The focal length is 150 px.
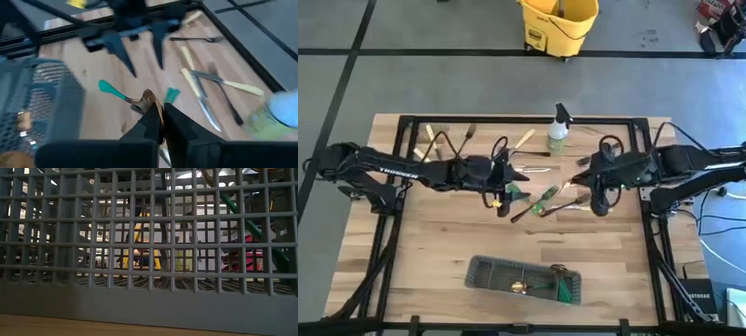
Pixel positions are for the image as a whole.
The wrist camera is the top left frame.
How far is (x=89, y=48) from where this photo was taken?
254 millimetres

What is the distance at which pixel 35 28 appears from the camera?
578 mm

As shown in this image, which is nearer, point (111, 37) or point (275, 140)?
point (111, 37)

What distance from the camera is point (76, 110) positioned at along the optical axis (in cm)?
40.7

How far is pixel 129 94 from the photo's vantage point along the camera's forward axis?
1.514ft

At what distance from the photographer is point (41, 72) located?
396mm

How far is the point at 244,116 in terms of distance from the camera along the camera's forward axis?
39.2 centimetres

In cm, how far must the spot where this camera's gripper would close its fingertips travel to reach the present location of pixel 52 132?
28.0

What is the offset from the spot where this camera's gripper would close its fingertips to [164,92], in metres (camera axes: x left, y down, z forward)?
(-0.039, 0.008, 0.346)

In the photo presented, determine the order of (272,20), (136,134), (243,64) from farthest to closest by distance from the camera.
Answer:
(272,20) → (243,64) → (136,134)

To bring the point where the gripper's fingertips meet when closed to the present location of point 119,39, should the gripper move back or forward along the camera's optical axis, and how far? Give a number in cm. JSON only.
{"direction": "forward", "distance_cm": 12.8}

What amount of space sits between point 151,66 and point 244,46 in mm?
318

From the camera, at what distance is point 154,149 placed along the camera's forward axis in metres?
0.035

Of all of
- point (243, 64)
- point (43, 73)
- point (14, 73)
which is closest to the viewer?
point (14, 73)

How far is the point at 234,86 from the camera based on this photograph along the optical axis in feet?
1.438

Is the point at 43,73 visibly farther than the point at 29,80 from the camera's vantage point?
Yes

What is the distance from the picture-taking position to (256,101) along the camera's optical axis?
0.411 m

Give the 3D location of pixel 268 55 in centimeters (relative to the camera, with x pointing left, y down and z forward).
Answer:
(-112.3, -26.1, 140.4)

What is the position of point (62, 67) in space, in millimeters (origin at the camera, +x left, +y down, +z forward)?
(216, -41, 379)

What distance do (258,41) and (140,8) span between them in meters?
1.706

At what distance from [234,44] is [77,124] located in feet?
1.841

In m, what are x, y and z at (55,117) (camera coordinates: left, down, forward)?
(0.189, 0.070, 0.305)

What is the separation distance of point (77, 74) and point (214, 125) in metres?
0.459

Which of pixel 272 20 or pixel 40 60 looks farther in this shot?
pixel 272 20

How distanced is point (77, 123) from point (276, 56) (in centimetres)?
173.4

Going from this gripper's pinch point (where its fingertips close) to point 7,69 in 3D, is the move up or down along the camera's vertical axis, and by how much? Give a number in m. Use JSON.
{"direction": "up", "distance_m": 0.046}

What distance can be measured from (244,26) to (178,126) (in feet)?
6.503
